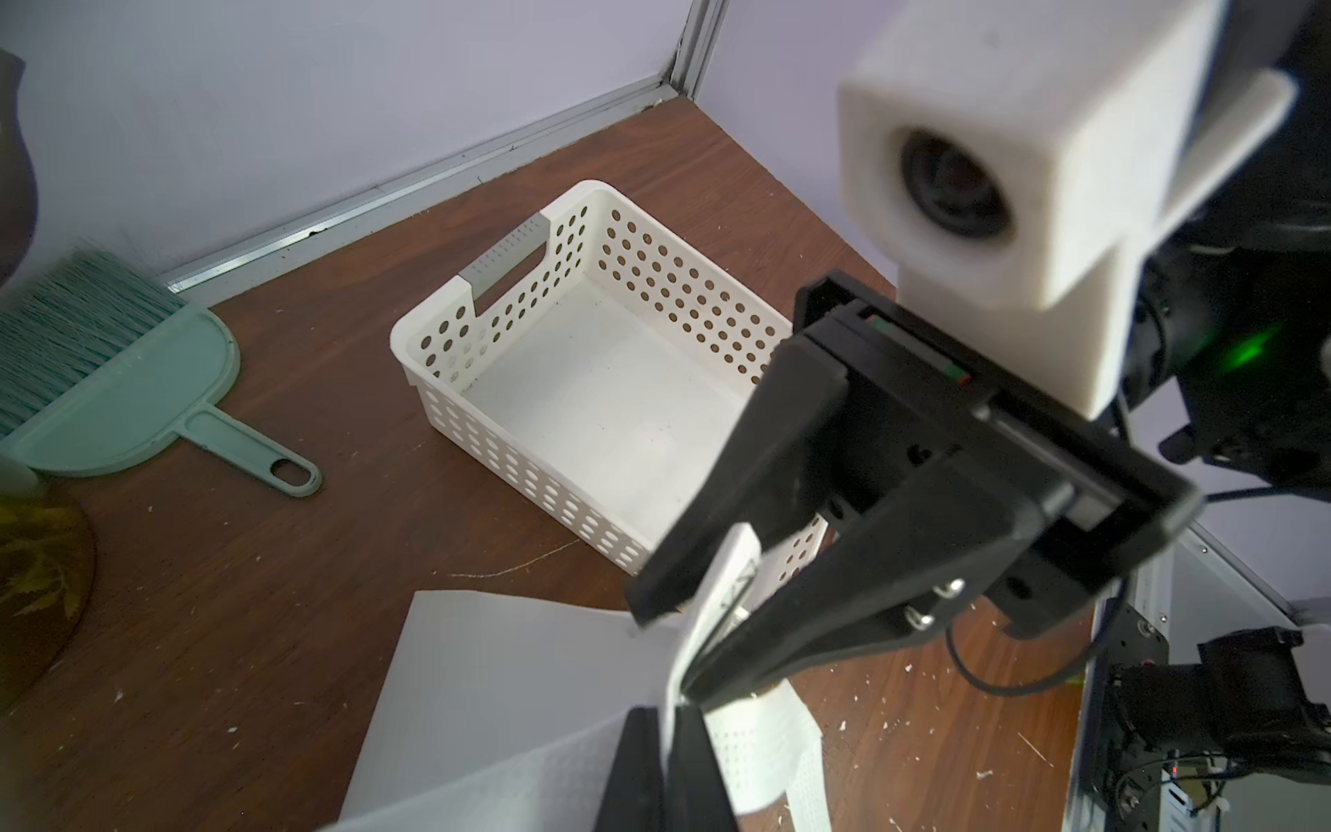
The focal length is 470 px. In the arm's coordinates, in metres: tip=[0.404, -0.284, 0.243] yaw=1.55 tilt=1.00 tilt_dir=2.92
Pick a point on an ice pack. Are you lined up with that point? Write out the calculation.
Ice pack: pixel (726, 583)
Spot straight below the gripper: (554, 722)
Gap right in the picture ~ 0.014 m
Gap up in the picture ~ 0.026 m
Picture right, in the arm's axes = (cos(yaw), sin(yaw)) = (cos(1.55), sin(1.55)) = (0.021, 1.000)
Picture up, in the arm's axes = (-sin(yaw), cos(yaw)) = (-1.000, 0.021)
Move = gap right * picture right + gap up * picture up = 0.014 * (0.021, 1.000) + 0.026 * (-1.000, 0.021) = (-0.026, 0.015) m
Goal = tip + move = (0.404, -0.284) + (-0.026, 0.015) = (0.378, -0.269) m
Length of the move = sqrt((-0.026)**2 + 0.015**2) = 0.030 m
Lined up (within 0.02 m)? 0.030 >= 0.02, so no
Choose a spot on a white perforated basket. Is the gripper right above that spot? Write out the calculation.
White perforated basket: pixel (432, 338)
Spot straight below the gripper: (554, 722)
Gap right in the picture ~ -0.102 m
Gap up in the picture ~ 0.191 m
Picture right, in the arm's axes = (cos(yaw), sin(yaw)) = (cos(1.55), sin(1.55)) = (0.021, 1.000)
Picture up, in the arm's axes = (-sin(yaw), cos(yaw)) = (-1.000, 0.021)
Move = gap right * picture right + gap up * picture up = -0.102 * (0.021, 1.000) + 0.191 * (-1.000, 0.021) = (-0.193, -0.098) m
Goal = tip + move = (0.404, -0.284) + (-0.193, -0.098) = (0.211, -0.382) m
Length of the move = sqrt((-0.193)**2 + (-0.098)**2) = 0.216 m
Lined up (within 0.02 m)? 0.216 >= 0.02, so no
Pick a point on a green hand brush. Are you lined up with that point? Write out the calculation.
Green hand brush: pixel (122, 389)
Spot straight below the gripper: (554, 722)
Gap right in the picture ~ -0.267 m
Gap up in the picture ~ 0.159 m
Picture right, in the arm's axes = (cos(yaw), sin(yaw)) = (cos(1.55), sin(1.55)) = (0.021, 1.000)
Picture up, in the arm's axes = (-sin(yaw), cos(yaw)) = (-1.000, 0.021)
Move = gap right * picture right + gap up * picture up = -0.267 * (0.021, 1.000) + 0.159 * (-1.000, 0.021) = (-0.165, -0.264) m
Goal = tip + move = (0.404, -0.284) + (-0.165, -0.264) = (0.239, -0.548) m
Length of the move = sqrt((-0.165)**2 + (-0.264)**2) = 0.311 m
Lined up (within 0.02 m)? 0.311 >= 0.02, so no
